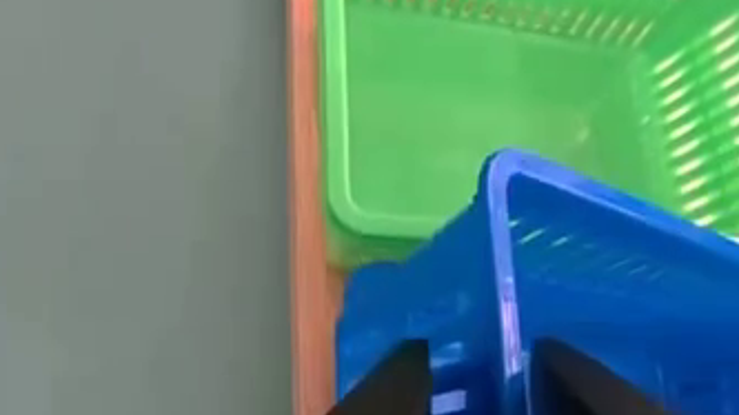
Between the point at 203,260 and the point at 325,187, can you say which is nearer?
the point at 325,187

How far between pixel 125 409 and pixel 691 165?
0.674 ft

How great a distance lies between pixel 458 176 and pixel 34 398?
148 mm

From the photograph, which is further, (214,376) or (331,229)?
(214,376)

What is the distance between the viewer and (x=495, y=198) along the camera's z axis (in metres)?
0.11

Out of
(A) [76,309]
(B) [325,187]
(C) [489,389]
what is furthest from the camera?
(A) [76,309]

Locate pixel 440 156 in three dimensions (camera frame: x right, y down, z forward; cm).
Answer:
(2.4, -1.7, 24.6)

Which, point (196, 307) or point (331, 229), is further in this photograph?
point (196, 307)

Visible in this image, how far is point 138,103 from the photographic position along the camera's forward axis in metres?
0.27

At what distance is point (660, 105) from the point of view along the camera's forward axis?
265 mm

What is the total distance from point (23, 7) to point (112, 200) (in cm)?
7.8

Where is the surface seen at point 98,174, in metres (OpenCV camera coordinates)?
(-0.090, -0.011, 0.252)

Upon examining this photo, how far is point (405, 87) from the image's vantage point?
24.8 cm

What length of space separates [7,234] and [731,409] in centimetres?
22.5

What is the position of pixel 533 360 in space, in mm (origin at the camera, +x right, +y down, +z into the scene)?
(23, 22, 100)

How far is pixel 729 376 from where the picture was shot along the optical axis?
19.7 cm

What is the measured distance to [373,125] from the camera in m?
0.24

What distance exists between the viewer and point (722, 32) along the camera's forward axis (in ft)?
0.81

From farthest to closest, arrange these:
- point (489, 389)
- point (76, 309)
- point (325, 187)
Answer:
point (76, 309), point (325, 187), point (489, 389)

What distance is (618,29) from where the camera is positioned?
0.863 ft

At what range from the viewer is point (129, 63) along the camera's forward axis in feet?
0.89

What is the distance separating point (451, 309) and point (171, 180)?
6.48 inches

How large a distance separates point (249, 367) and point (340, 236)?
0.10 m
